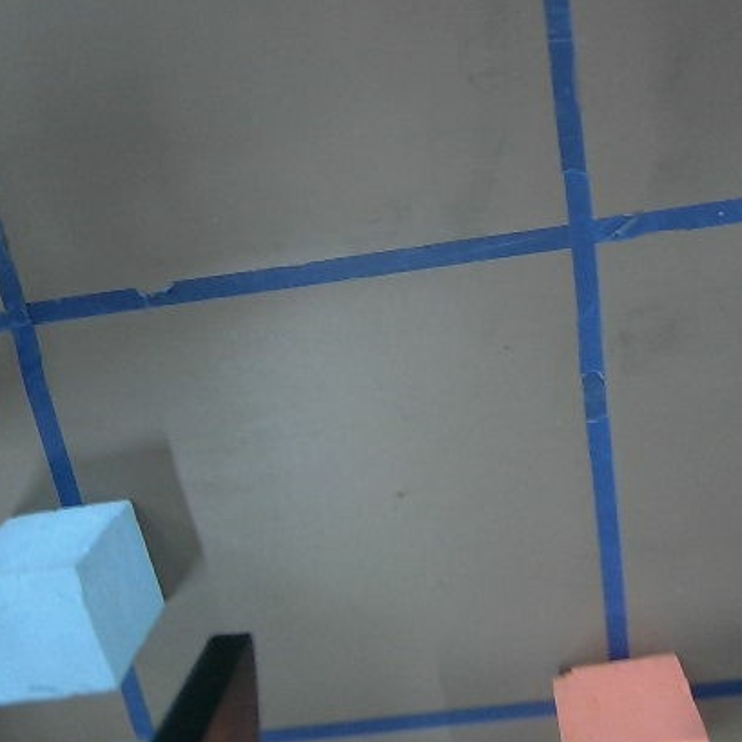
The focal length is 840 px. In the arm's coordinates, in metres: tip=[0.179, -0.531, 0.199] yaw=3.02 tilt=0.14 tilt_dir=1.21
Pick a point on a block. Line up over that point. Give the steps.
Block: pixel (55, 603)
Where the gripper would land: (487, 359)
Error right in the image ≈ -0.174 m
Error up in the image ≈ -0.082 m
Image right, in the arm's axes = (cos(yaw), sin(yaw)) = (cos(3.02), sin(3.02)) = (-0.993, 0.121)
Image up, in the arm's axes = (-sin(yaw), cos(yaw)) = (-0.121, -0.993)
Move = error right × image right + error up × image up = -0.174 × (-0.993, 0.121) + (-0.082) × (-0.121, -0.993) = (0.183, 0.060) m
Target = tip + move = (0.179, -0.531) + (0.183, 0.060) = (0.362, -0.471) m
Distance to move = √(0.183² + 0.060²) = 0.193 m
Lined up before the move (within 0.02 m)? 0.193 ≥ 0.02, so no
